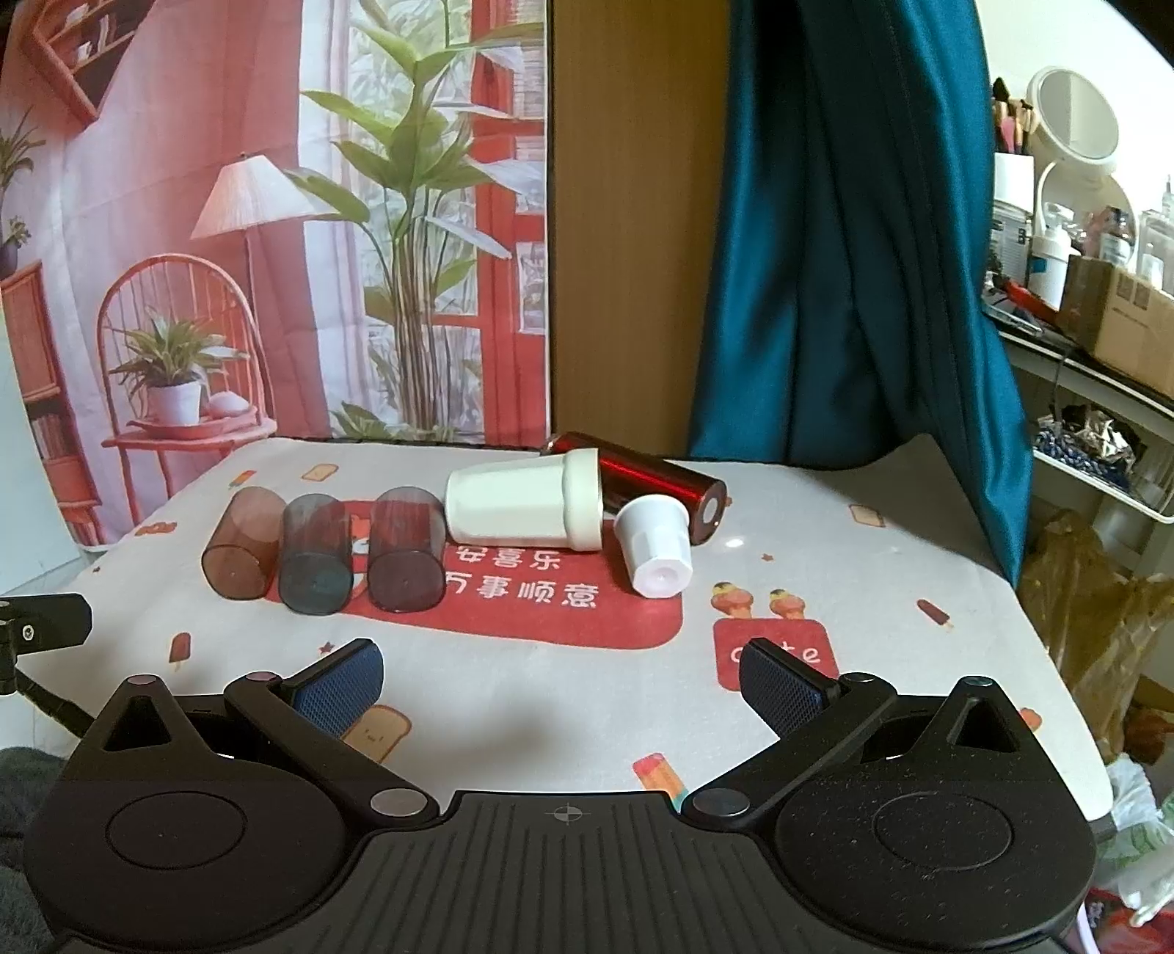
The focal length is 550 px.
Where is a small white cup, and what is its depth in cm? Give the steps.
Pixel: (655, 544)
Edge pixels: (648, 494), (657, 598)
Apparent size = √((657 - 648)² + (598 - 494)²) = 104 px
Real size ≈ 8.5 cm
Distance = focal length × real size / apparent size = 550 × 8.5 / 104 = 45.0 cm
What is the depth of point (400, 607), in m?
0.413
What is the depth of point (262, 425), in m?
0.871
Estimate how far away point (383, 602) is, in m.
0.409
